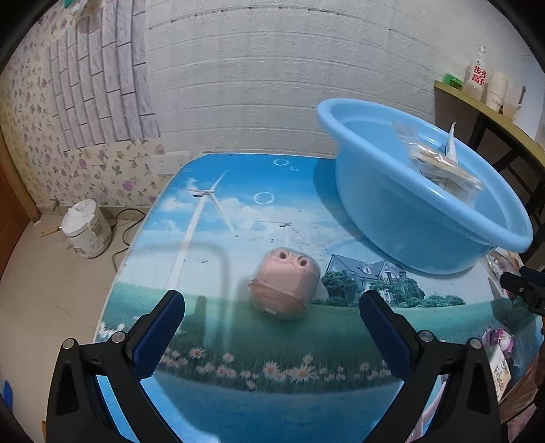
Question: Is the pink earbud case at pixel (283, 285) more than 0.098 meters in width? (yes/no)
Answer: no

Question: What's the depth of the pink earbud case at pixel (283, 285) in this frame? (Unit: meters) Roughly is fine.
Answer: approx. 0.12 meters

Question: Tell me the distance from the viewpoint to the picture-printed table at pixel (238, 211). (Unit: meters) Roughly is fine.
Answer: approx. 0.20 meters

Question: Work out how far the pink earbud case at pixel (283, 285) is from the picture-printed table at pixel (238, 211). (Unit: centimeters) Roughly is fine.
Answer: approx. 10 centimeters

